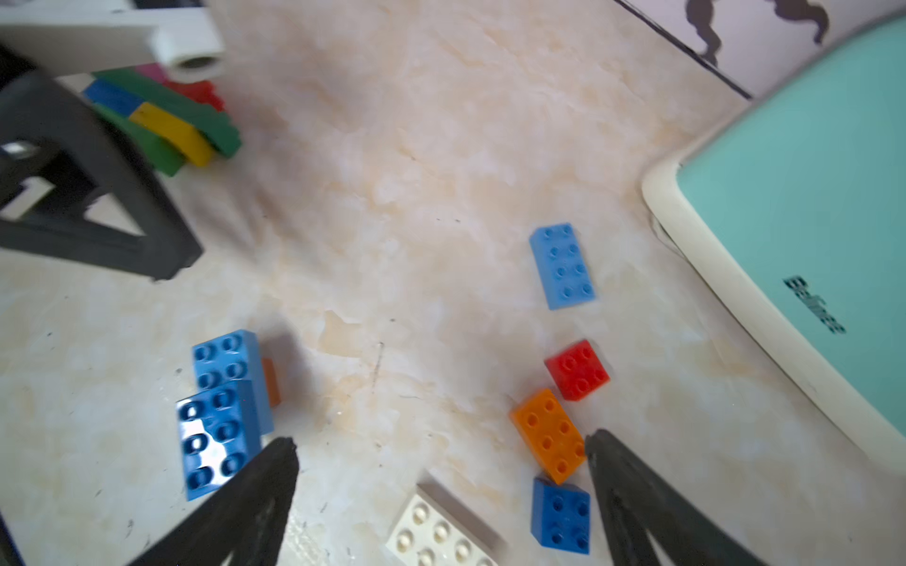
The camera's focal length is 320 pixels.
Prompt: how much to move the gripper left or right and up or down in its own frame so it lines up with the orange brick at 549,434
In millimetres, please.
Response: right: 73, down: 104

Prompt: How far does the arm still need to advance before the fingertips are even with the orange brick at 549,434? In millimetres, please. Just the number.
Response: 90

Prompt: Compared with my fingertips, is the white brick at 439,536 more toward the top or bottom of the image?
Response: bottom

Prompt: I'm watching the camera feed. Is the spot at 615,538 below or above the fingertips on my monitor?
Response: below

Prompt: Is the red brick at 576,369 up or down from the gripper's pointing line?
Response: down

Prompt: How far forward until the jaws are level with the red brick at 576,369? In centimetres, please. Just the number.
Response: 12.3

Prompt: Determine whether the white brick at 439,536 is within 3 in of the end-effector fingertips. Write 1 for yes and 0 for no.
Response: 0

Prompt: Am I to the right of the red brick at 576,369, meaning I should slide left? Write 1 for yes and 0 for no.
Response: 0

